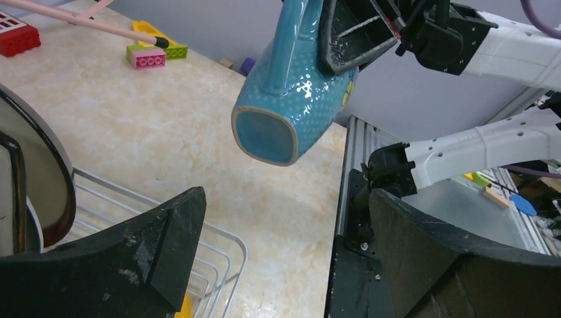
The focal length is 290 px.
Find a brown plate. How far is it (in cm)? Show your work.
Pixel: (49, 172)
Edge pixels: (15, 94), (68, 231)
Size in pixels = √((68 − 15)² + (231 − 94)²) = 147 px
True size ≈ 12.9 cm
Depth = focal length × true size / size in pixels = 290 × 12.9 / 147 = 25.4 cm
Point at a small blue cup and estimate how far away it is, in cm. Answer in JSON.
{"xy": [291, 102], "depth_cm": 18.0}
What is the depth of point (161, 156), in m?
0.467
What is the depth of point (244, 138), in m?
0.200
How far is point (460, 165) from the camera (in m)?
0.422
